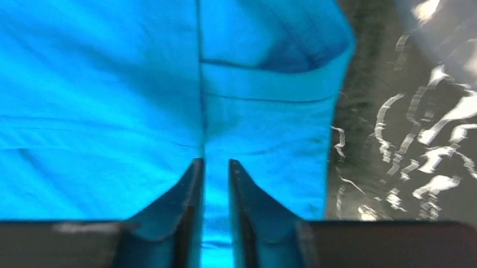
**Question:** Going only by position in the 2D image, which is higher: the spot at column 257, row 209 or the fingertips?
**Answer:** The fingertips

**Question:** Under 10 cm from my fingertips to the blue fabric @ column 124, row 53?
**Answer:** Yes

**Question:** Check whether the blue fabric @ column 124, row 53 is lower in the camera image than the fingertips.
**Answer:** No

